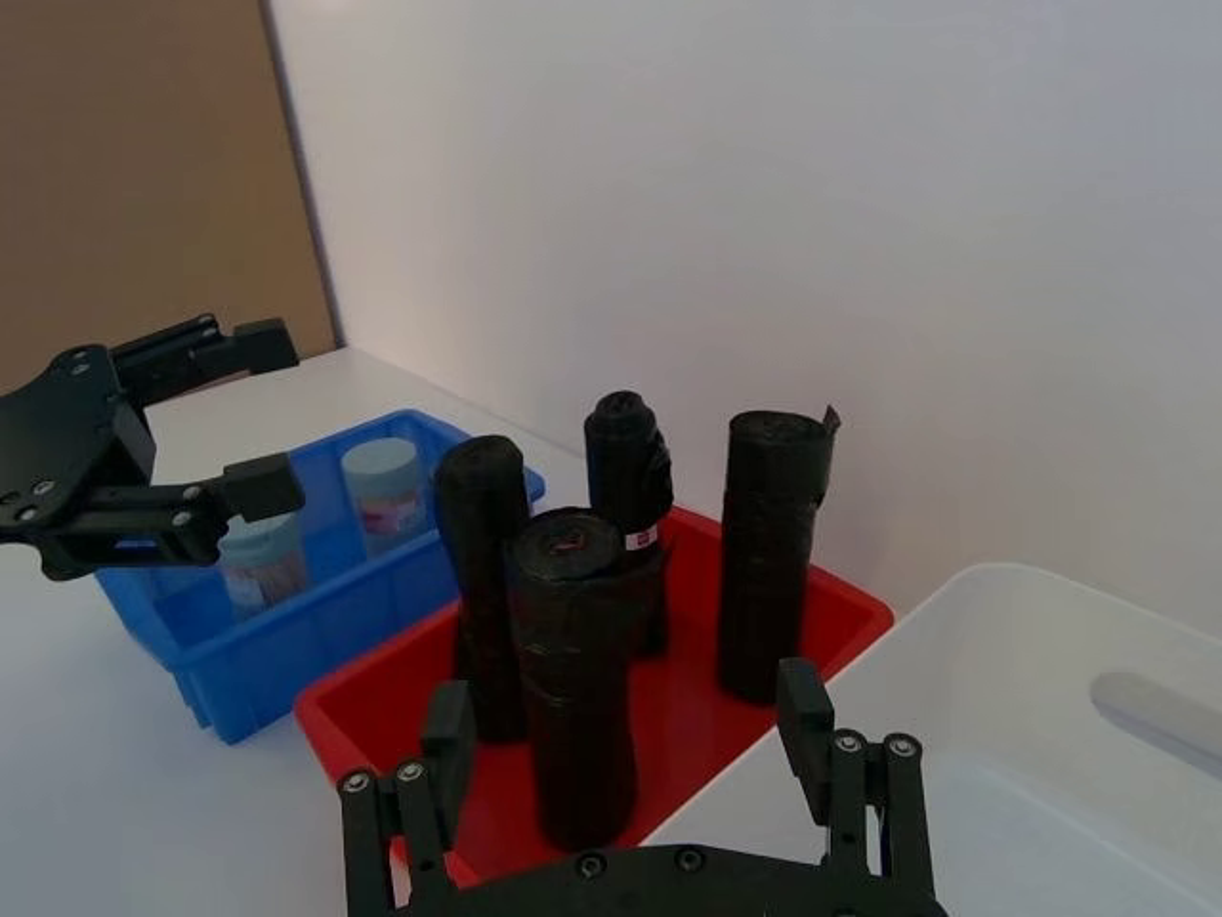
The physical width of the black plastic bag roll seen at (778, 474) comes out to 4.2 cm.
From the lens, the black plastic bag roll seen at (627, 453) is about 37.8 cm away.
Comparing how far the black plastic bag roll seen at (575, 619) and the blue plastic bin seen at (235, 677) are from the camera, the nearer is the black plastic bag roll.
